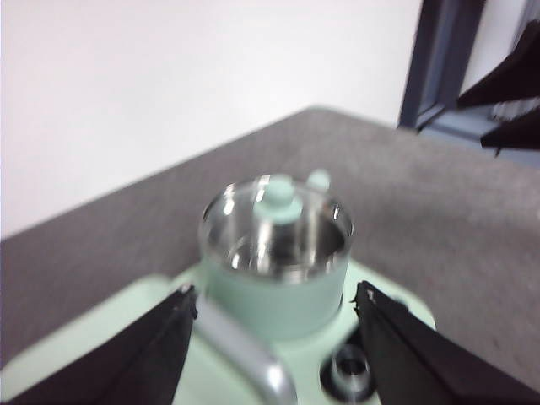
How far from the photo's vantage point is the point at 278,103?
0.994 metres

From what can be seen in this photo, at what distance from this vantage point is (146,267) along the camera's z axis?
54.3 cm

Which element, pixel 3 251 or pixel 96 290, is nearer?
pixel 96 290

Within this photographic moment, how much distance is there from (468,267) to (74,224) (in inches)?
24.06

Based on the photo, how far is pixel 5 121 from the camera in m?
0.535

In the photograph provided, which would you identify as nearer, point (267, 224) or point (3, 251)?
point (267, 224)

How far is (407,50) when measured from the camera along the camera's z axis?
1.487m

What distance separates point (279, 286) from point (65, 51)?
1.586ft

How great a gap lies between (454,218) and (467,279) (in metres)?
0.151

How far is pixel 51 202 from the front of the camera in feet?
2.076

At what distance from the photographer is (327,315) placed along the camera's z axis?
1.266 ft

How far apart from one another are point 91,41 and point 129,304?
42.3 cm

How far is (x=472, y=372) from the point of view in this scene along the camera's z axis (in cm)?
7.3

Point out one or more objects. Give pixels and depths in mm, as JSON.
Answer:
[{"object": "pot", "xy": [274, 295], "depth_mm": 340}]

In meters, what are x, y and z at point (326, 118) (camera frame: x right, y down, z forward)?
(0.134, -0.228, 1.034)

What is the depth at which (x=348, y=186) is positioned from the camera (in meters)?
0.745

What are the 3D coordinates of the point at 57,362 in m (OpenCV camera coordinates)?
(-0.182, 0.133, 0.321)

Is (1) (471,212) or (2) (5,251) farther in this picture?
(1) (471,212)
